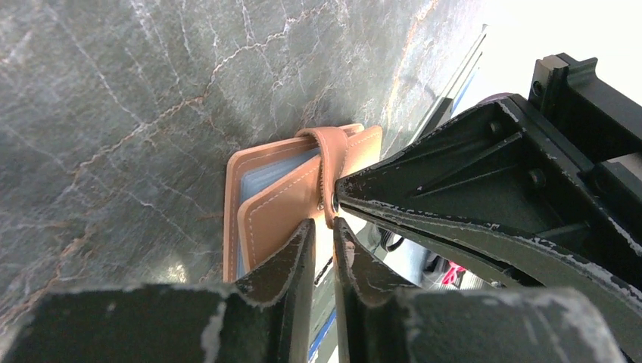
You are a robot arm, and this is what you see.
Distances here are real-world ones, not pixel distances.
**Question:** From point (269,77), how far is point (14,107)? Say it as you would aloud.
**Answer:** Eight centimetres

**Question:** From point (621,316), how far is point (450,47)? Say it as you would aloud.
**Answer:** Thirty-three centimetres

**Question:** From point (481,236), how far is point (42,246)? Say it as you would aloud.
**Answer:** Thirteen centimetres

